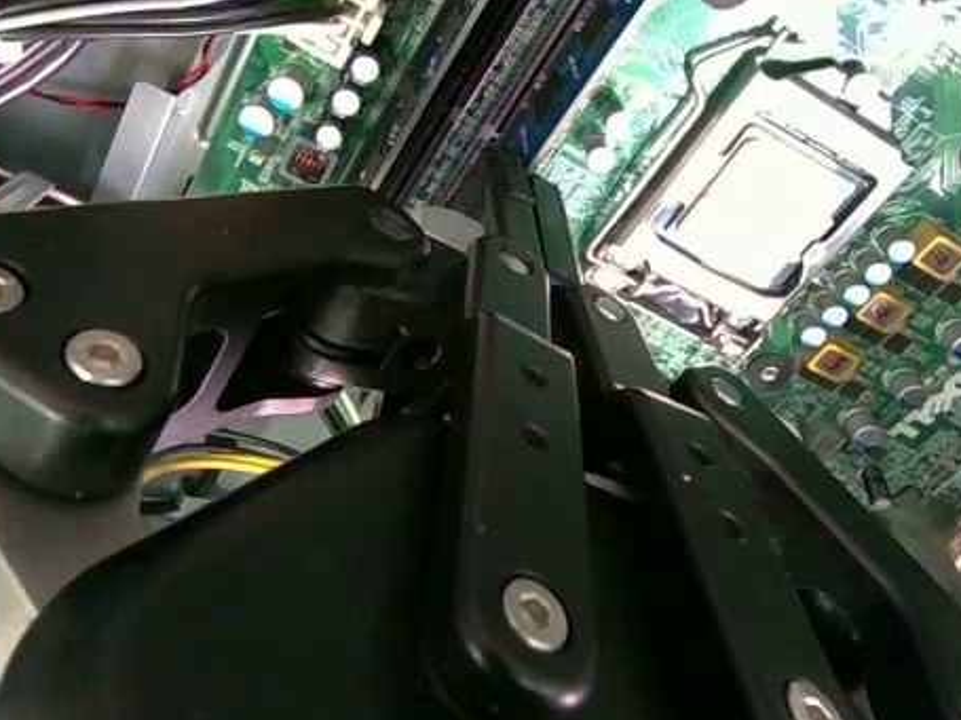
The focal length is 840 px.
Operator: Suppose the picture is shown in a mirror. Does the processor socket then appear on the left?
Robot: yes
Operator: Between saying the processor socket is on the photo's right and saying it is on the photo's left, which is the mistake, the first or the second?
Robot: the second
